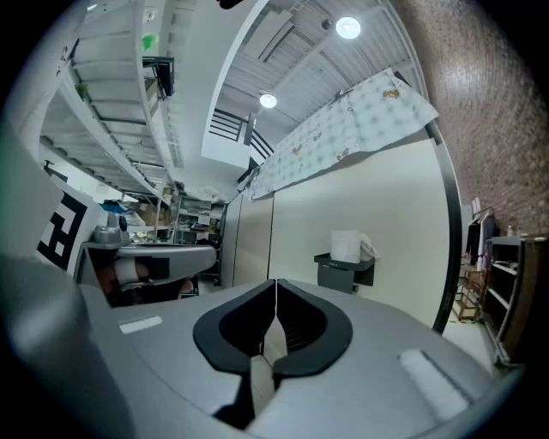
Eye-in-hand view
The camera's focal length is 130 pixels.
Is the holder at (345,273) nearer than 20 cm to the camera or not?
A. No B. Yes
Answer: A
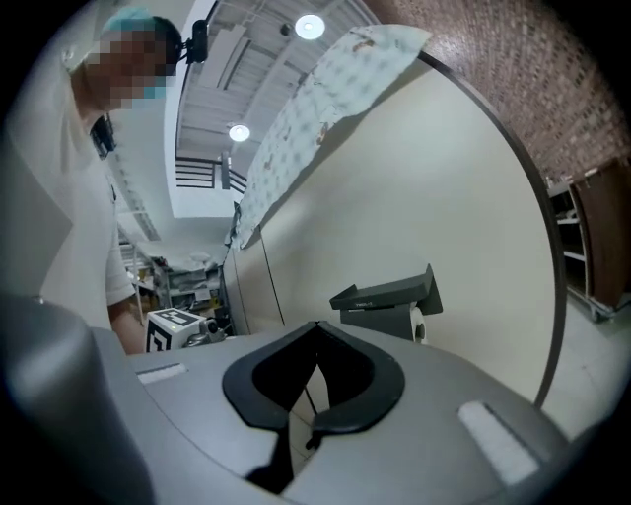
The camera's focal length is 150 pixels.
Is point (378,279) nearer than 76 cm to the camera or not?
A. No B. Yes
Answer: B
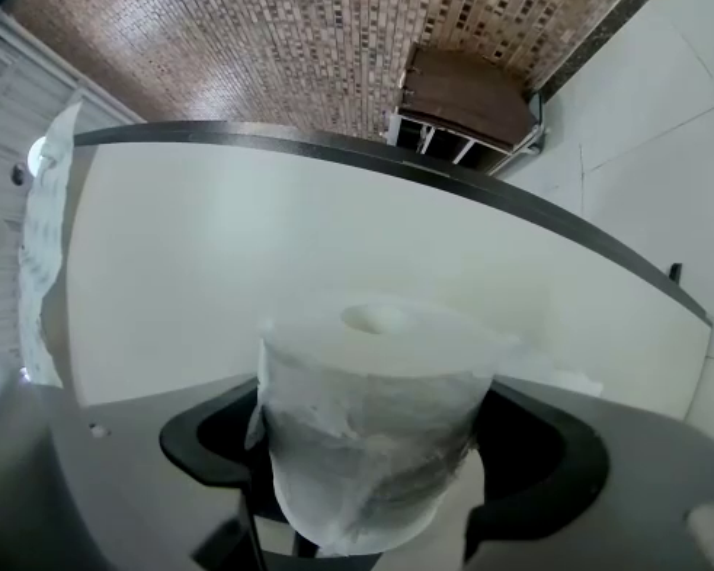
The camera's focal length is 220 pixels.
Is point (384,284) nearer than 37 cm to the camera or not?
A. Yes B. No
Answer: A
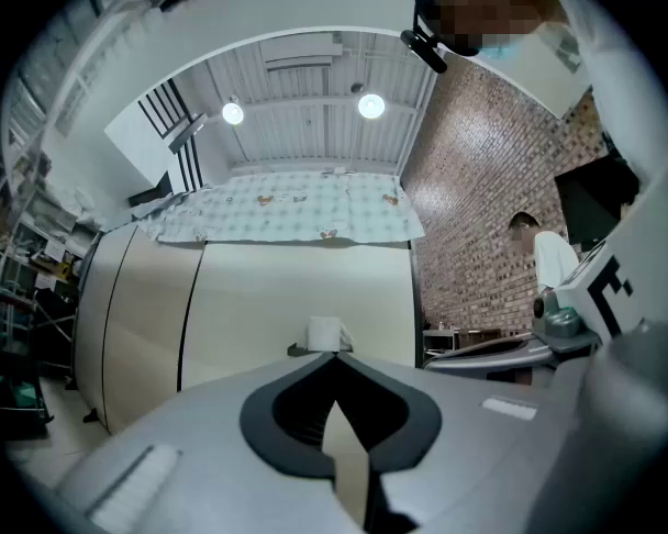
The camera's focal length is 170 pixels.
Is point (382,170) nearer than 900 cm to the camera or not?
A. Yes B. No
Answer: A
